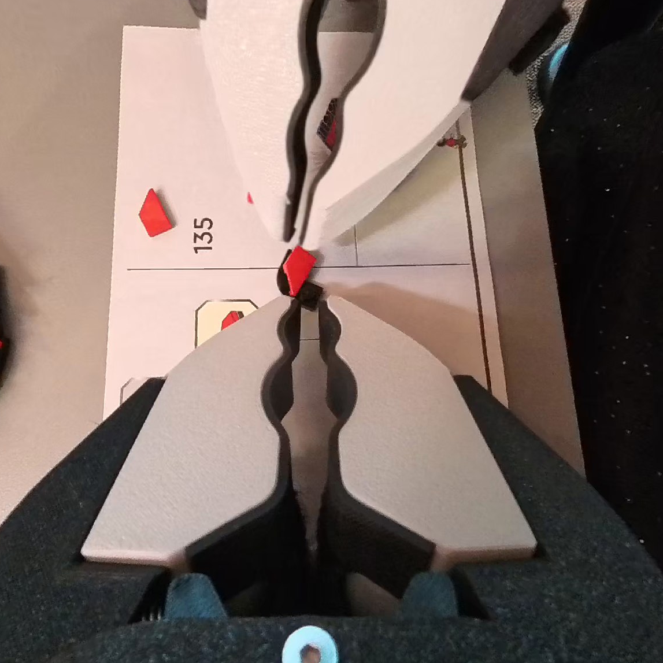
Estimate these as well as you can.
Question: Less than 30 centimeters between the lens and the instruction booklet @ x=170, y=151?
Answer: yes

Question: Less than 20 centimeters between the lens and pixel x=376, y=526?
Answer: yes

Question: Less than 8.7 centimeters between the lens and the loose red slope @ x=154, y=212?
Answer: no

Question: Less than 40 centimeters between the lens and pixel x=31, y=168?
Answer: yes

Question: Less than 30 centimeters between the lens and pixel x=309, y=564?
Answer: yes

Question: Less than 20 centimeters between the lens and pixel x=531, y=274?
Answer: yes

